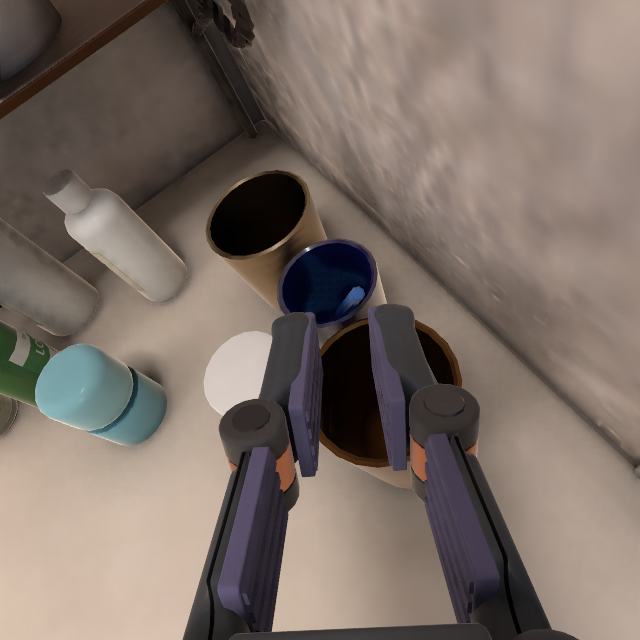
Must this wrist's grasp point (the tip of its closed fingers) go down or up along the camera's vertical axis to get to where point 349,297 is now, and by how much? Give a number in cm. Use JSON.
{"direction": "up", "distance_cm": 2.4}

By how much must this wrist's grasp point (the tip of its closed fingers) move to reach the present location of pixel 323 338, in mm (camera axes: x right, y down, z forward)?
(-6, -5, 99)

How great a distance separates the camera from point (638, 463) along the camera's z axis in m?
0.207

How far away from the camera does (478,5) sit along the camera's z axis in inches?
4.56

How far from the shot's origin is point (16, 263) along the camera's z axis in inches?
12.35

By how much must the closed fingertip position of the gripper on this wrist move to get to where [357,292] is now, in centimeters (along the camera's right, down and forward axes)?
(0.8, -2.6, 5.4)

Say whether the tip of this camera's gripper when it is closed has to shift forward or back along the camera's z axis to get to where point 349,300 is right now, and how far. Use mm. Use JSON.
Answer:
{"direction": "forward", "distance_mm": 65}

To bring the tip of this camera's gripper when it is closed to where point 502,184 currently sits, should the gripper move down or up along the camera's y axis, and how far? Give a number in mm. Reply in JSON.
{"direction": "up", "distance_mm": 61}

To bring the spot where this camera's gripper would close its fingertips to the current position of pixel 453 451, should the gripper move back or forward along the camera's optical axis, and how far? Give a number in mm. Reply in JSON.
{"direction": "back", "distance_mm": 45}

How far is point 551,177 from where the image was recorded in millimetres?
134

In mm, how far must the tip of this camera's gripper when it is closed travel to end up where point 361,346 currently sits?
77

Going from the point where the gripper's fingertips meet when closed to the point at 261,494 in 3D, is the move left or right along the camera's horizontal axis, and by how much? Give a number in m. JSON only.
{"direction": "left", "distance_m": 0.019}

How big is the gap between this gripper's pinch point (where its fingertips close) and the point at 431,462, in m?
0.050

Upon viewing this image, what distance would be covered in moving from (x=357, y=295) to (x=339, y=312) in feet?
0.238

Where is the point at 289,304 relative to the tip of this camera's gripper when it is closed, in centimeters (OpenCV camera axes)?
(-2.4, -2.3, 10.9)

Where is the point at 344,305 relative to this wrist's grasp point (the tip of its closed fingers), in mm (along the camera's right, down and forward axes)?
(4, -21, 89)

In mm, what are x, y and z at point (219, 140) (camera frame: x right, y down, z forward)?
(-93, -166, 427)

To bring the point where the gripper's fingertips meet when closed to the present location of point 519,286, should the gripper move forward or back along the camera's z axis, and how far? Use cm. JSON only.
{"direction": "forward", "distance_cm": 6.1}
